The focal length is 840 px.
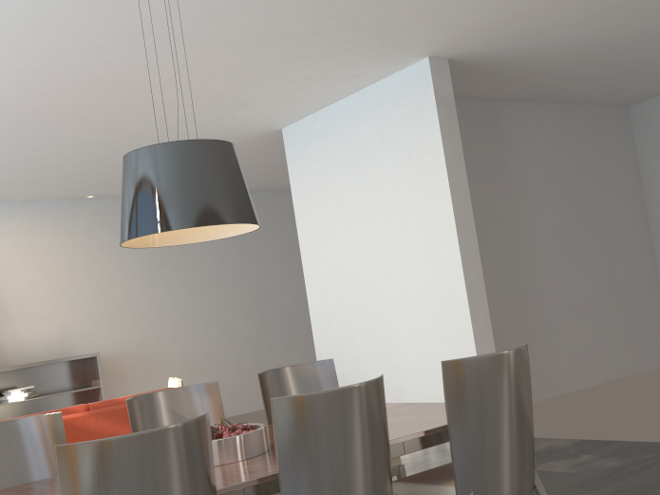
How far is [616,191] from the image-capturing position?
9.82m

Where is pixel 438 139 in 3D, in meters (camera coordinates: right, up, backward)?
(0.88, 0.88, -6.84)

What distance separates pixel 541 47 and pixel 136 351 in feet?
21.7

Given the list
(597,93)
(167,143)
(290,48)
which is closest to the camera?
(167,143)

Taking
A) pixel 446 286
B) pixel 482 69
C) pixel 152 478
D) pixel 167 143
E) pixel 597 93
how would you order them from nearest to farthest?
pixel 152 478, pixel 167 143, pixel 446 286, pixel 482 69, pixel 597 93

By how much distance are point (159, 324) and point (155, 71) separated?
18.6 feet

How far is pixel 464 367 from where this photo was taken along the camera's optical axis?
3158mm

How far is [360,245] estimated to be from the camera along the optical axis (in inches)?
306

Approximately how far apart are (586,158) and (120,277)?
6.04 metres

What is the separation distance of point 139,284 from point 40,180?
89.5 inches

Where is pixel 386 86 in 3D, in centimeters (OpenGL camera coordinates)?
(49, 139, -730)

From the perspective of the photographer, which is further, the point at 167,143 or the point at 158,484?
the point at 167,143

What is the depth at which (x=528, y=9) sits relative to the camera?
606cm

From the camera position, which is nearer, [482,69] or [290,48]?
[290,48]

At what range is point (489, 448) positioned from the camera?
10.4 feet

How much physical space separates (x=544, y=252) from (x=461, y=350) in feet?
8.39

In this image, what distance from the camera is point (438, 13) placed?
5858 mm

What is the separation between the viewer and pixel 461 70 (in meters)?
7.44

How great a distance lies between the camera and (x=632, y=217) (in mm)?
9924

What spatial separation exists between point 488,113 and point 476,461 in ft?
19.9

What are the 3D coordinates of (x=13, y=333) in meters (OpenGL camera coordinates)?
(-3.80, -1.04, -10.21)

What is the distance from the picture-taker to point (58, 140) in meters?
7.77

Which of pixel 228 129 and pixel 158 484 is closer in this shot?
pixel 158 484
